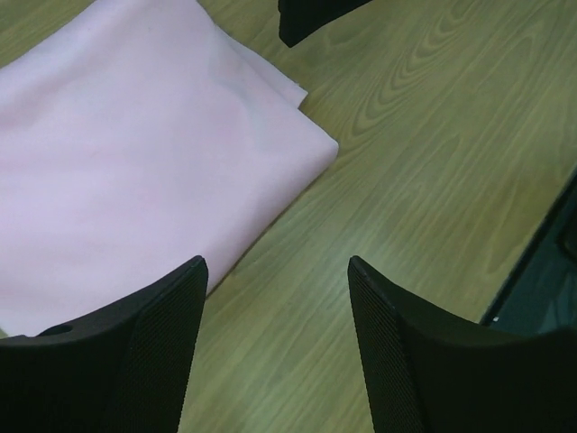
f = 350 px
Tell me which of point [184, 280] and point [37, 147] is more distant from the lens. point [37, 147]
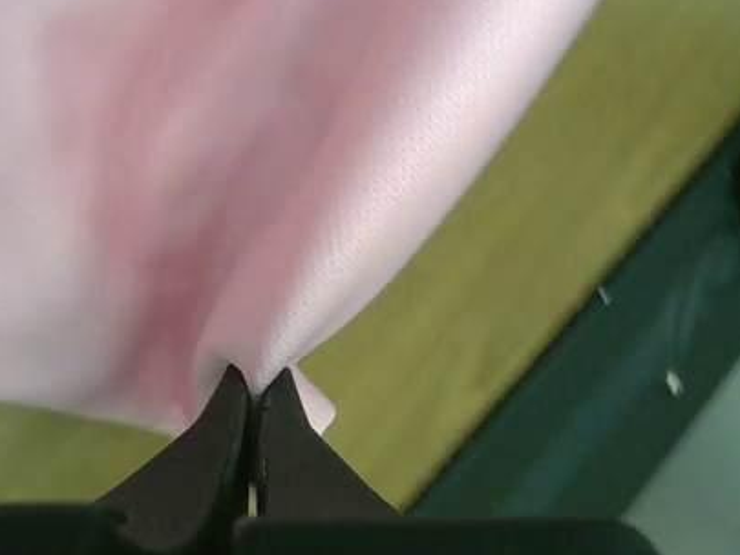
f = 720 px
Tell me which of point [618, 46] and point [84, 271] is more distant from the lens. point [618, 46]
